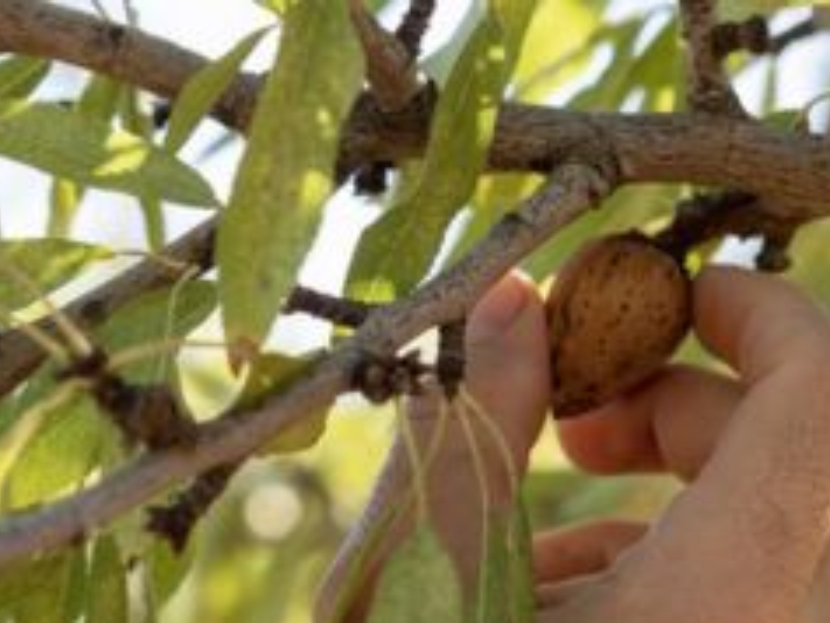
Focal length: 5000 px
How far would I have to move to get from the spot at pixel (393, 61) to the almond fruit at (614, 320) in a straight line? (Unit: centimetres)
About 7.4 centimeters apart.
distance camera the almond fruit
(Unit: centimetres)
86.9 centimeters.
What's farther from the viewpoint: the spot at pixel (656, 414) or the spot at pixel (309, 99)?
I think the spot at pixel (656, 414).
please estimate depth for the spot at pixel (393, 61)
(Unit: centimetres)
81.9 centimeters from the camera.
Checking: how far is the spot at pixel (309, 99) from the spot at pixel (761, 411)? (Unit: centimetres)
Around 14.3 centimeters, point to point.
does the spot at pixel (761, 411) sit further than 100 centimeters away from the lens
no
